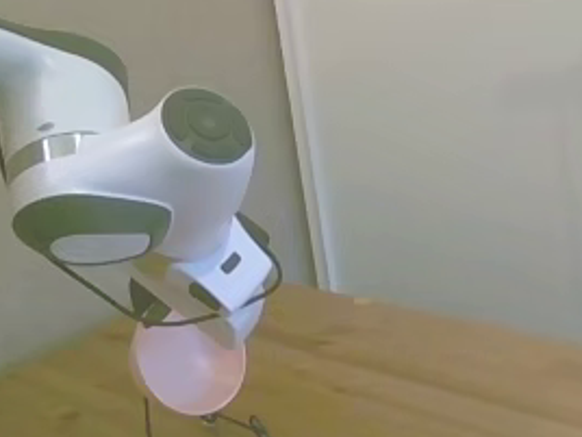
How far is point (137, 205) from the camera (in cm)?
60.6
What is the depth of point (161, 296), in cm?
78.7
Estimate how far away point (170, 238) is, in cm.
66.1
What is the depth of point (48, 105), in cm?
62.0
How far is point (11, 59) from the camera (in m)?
0.619
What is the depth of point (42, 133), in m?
0.609
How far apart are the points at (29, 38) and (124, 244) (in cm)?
16.9
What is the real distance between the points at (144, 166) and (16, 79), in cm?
12.7
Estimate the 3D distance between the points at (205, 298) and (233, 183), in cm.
13.9
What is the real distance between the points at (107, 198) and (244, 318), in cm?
19.7
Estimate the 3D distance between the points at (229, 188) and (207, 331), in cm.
21.1
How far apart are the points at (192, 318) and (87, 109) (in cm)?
24.2
